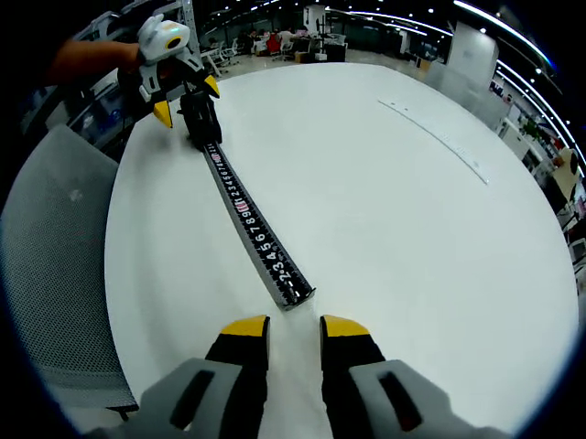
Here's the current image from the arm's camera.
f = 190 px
Q1. please estimate depth for the point at column 456, row 222
I need it in inches. A rough figure will do.
A1. 7 inches

Q2. What's the z-distance of the point at column 353, row 89 from the camera, in inches? A rough figure will do.
A2. 16 inches

Q3. Distance of the point at column 456, row 222 relative to the point at column 160, row 169, in inches? A rough figure will do.
A3. 17 inches

Q4. Say the depth of the point at column 160, row 169. I need it in inches. A rough figure will do.
A4. 9 inches

